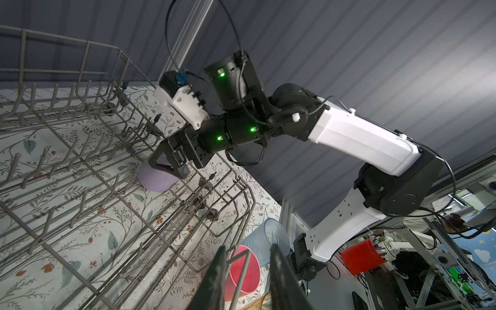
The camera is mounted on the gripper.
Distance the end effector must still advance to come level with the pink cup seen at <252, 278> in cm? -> Approximately 14.9 cm
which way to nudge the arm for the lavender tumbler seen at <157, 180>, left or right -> Left
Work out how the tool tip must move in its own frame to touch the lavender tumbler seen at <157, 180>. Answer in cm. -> Left by 18.5 cm, down by 11.6 cm, forward by 23.3 cm
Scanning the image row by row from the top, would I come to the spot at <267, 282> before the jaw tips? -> No
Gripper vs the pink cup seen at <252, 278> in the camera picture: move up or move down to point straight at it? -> Down
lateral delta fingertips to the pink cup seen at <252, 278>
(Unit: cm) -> Right by 0.9 cm
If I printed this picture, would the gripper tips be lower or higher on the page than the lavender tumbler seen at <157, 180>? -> Lower
